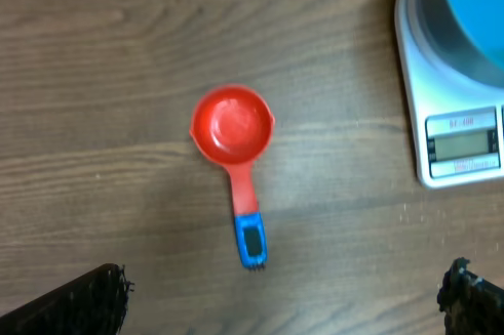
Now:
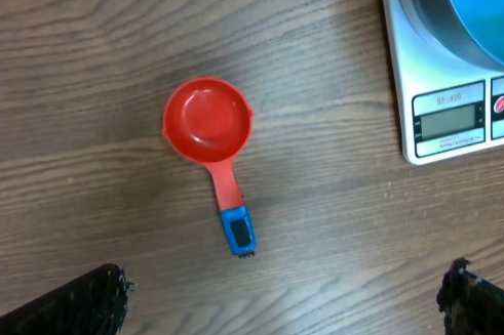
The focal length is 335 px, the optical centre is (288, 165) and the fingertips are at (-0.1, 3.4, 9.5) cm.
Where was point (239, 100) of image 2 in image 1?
[263, 110]
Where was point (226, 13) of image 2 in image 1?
[257, 40]
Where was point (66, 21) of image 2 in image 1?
[120, 38]
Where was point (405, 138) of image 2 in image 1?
[420, 159]
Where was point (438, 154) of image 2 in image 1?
[454, 176]
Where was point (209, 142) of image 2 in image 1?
[231, 147]
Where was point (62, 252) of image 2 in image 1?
[76, 248]
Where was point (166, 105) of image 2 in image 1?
[195, 108]
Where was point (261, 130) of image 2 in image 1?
[281, 143]
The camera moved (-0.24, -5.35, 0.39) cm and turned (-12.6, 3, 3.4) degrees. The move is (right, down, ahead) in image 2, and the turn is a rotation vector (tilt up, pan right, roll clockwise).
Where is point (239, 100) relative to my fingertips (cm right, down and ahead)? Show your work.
Match in image 1: (263, 110)
Lens distortion: small
Corrected for the turn = (263, 110) rotated by (12.6, -3, -3.4) degrees = (237, 32)
Parallax in y = 32 - 100 = -68 px
Pixels from centre = 32 - 165 = -133 px
Depth = (focal length · move down - pixels from centre · move ahead) / parallax = (335 · (-5.35) - (-133) · 0.39) / (-68) = (-1792.25 - (-51.87)) / (-68) = -1740.38 / (-68) = 25.6 cm
Right of the camera = (x - centre x) · depth / focal length = (239 - 288) · 25.6 / 335 = -3.7 cm
Down from the camera = (y - centre y) · depth / focal length = (100 - 165) · 25.6 / 335 = -5.0 cm
From the fingertips = (right, down, depth) - fingertips = (-3.7, -5.0, 25.6) - (-0.1, 3.4, 9.5) = (-3.6, -8.4, 16.1) cm
Is that point where the fingertips would close? no
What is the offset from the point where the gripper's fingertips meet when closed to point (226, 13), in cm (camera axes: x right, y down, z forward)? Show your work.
Match in image 1: (257, 40)
Lens distortion: small
Corrected for the turn = (257, 40) rotated by (12.6, -3, -3.4) degrees = (224, -51)
Parallax in y = -51 - 13 = -64 px
Pixels from centre = -51 - 165 = -216 px
Depth = (focal length · move down - pixels from centre · move ahead) / parallax = (335 · (-5.35) - (-216) · 0.39) / (-64) = (-1792.25 - (-84.24)) / (-64) = -1708.01 / (-64) = 26.7 cm
Right of the camera = (x - centre x) · depth / focal length = (226 - 288) · 26.7 / 335 = -4.9 cm
Down from the camera = (y - centre y) · depth / focal length = (13 - 165) · 26.7 / 335 = -12.1 cm
From the fingertips = (right, down, depth) - fingertips = (-4.9, -12.1, 26.7) - (-0.1, 3.4, 9.5) = (-4.8, -15.5, 17.2) cm
Is that point where the fingertips would close? no
